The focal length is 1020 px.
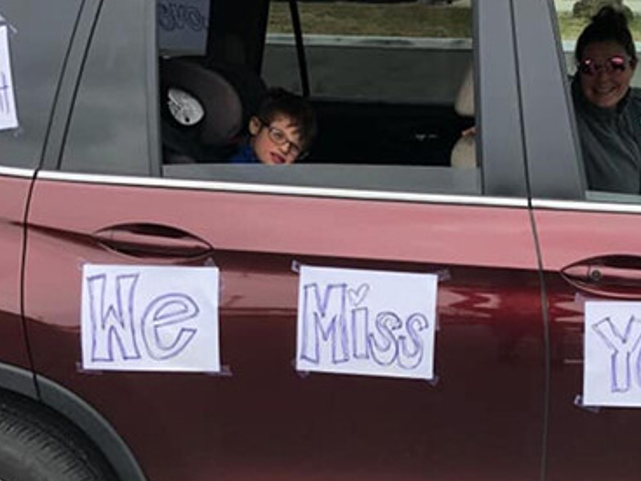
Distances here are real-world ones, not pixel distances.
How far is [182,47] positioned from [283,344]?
1220 mm

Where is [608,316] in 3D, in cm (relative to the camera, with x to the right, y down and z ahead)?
(59, 15, 203)

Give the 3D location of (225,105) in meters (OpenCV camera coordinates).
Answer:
(-0.26, -0.38, 2.88)

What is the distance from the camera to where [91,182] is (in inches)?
87.5

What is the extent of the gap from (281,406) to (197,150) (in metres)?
0.81

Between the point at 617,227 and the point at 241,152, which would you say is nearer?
the point at 617,227

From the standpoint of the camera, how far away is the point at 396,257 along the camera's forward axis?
82.3 inches

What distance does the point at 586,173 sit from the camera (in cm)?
234

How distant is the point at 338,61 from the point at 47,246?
260 cm

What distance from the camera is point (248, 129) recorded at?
9.68ft

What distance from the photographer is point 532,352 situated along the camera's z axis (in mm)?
2066

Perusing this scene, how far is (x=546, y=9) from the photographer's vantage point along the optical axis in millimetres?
2152

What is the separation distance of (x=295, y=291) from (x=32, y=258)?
56 centimetres

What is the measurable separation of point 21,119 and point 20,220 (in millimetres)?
227

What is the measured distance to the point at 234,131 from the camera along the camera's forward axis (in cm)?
287

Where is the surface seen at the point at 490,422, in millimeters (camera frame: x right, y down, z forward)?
(359, 386, 2125)

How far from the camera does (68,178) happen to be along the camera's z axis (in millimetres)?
2233

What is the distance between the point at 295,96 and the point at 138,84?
2.63 feet

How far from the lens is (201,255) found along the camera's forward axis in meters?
2.15

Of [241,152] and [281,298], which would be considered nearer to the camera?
[281,298]
